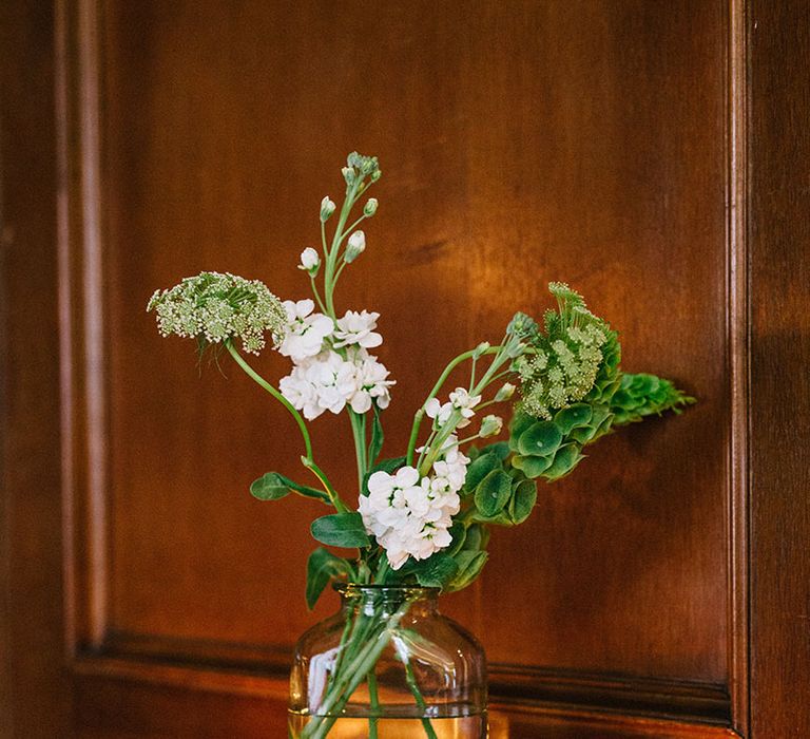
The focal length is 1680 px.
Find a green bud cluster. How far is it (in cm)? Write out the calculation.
Location: (220, 310)
Opposite edges: (149, 303), (286, 318)
Size in pixels = √((286 − 149)² + (318 − 303)²) = 138 px
True size ≈ 7.3 cm
Distance = focal length × true size / size in pixels = 1680 × 7.3 / 138 = 88.9 cm
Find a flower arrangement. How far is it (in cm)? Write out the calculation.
Location: (439, 457)
Opposite edges: (181, 284), (536, 495)
Size in pixels = √((536 − 181)² + (495 − 284)²) = 413 px
True size ≈ 22.4 cm
Distance = focal length × true size / size in pixels = 1680 × 22.4 / 413 = 91.1 cm
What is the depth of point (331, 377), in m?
0.920
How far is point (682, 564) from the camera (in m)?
1.012
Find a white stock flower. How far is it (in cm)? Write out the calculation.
Location: (415, 507)
Opposite edges: (381, 545), (463, 455)
Size in pixels = √((463 − 381)² + (545 − 455)²) = 122 px
True size ≈ 6.4 cm
Distance = focal length × true size / size in pixels = 1680 × 6.4 / 122 = 88.1 cm
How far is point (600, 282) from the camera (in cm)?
104.0
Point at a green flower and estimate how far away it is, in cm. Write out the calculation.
Location: (562, 356)
Opposite edges: (539, 417), (581, 296)
Size in pixels = √((581 − 539)² + (417 − 296)²) = 128 px
True size ≈ 6.7 cm
Distance = focal length × true size / size in pixels = 1680 × 6.7 / 128 = 87.9 cm
